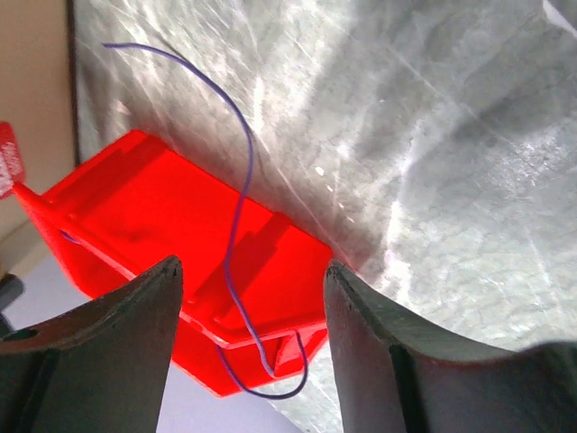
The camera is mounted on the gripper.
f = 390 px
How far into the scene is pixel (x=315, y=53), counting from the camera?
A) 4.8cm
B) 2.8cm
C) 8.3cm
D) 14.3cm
D

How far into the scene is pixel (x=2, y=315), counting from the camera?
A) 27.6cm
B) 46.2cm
A

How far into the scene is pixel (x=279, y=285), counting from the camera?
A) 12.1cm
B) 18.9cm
B

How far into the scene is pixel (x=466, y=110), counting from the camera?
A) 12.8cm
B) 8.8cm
A

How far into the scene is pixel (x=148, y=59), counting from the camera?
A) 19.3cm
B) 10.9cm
A

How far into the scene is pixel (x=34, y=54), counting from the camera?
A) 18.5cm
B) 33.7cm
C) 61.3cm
A

